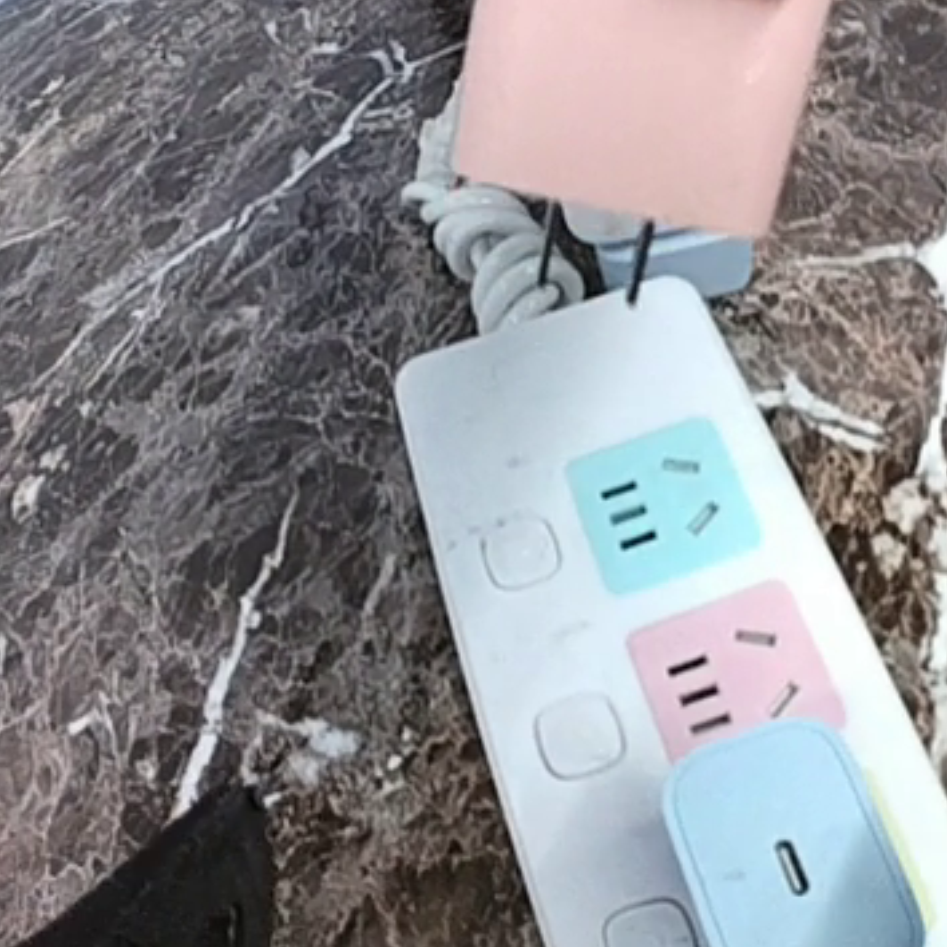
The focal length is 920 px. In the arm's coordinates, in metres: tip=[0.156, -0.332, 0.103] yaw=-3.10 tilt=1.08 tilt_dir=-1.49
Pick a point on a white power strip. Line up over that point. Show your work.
White power strip: pixel (616, 514)
Spot straight below the gripper: (663, 888)
Offset right in the picture ≈ -0.007 m
Offset up in the picture ≈ 0.077 m
Picture right, in the arm's axes = (cos(yaw), sin(yaw)) = (cos(-3.10), sin(-3.10)) = (-0.999, -0.042)
Picture up, in the arm's axes = (-sin(yaw), cos(yaw)) = (0.042, -0.999)
Move = offset right × picture right + offset up × picture up = -0.007 × (-0.999, -0.042) + 0.077 × (0.042, -0.999) = (0.010, -0.077) m
Goal = tip + move = (0.156, -0.332) + (0.010, -0.077) = (0.166, -0.409) m
Distance to move = √(0.010² + (-0.077)²) = 0.078 m
Lined up before moving (within 0.02 m)? 0.078 ≥ 0.02, so no
